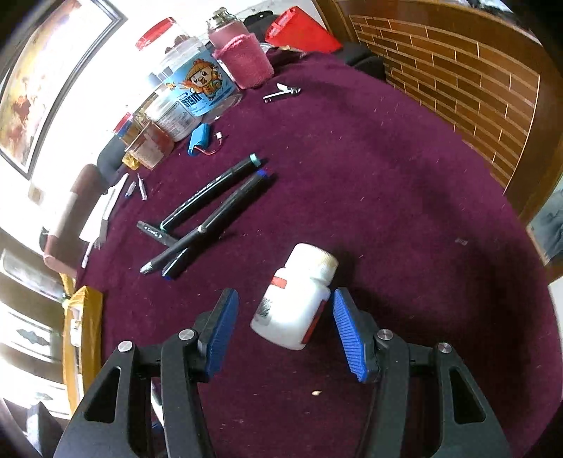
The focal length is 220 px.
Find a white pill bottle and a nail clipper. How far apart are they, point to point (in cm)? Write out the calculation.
White pill bottle: at (297, 299), depth ≈ 10.9 cm
Nail clipper: at (282, 94), depth ≈ 26.5 cm
Gap in the image plane ≈ 24.0 cm
Depth gap = 26.5 − 10.9 = 15.6 cm
Total distance = √(gap in the image plane² + depth gap²) = √(24.0² + 15.6²) = 28.6 cm
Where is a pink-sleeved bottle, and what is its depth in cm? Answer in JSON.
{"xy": [242, 56], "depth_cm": 27.3}
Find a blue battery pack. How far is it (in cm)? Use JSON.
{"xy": [197, 141], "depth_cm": 29.5}
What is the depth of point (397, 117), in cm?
15.4
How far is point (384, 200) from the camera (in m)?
0.140
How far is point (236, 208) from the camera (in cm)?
20.0
